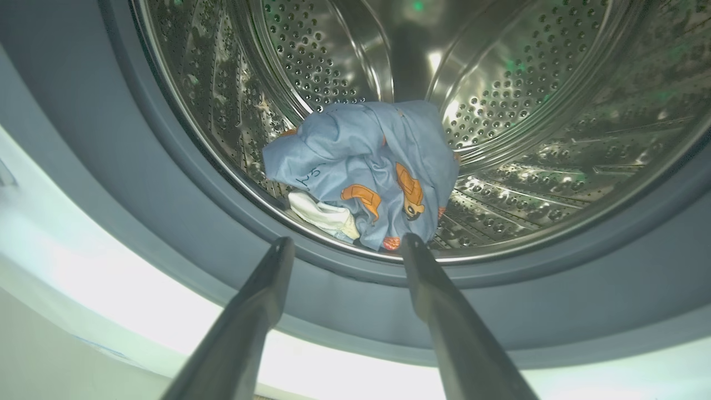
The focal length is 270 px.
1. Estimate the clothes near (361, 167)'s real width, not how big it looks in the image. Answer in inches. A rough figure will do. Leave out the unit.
4
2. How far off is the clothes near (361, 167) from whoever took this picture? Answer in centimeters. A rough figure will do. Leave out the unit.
20
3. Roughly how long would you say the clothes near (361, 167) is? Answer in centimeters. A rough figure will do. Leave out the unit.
16
